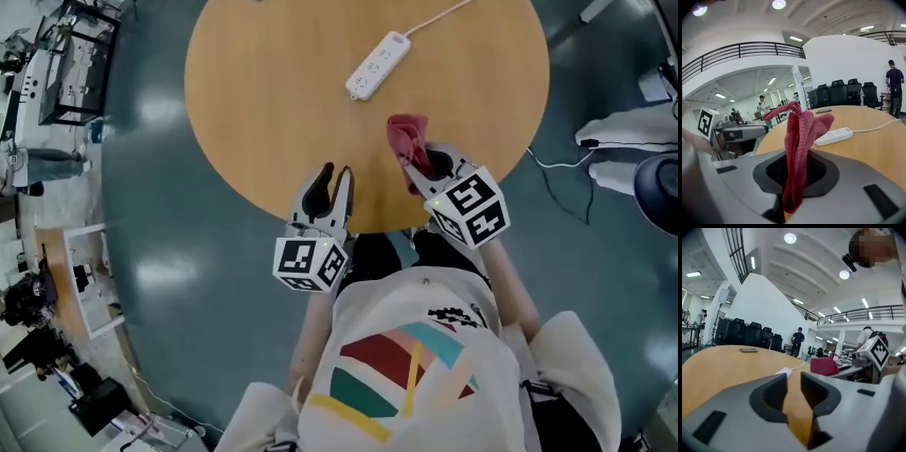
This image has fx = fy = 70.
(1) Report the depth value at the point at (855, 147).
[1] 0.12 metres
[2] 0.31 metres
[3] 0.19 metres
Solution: [3]
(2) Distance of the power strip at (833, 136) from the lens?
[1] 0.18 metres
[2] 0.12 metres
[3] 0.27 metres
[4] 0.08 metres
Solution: [3]
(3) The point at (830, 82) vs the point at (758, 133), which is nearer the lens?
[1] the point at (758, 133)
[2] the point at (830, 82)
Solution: [1]
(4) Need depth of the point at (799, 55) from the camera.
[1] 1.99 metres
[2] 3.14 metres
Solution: [2]
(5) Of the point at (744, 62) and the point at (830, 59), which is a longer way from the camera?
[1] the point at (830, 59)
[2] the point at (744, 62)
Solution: [1]
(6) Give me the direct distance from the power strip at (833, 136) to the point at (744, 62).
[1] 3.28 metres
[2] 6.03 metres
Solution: [1]
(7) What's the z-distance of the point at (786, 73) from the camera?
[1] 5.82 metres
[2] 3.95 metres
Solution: [2]
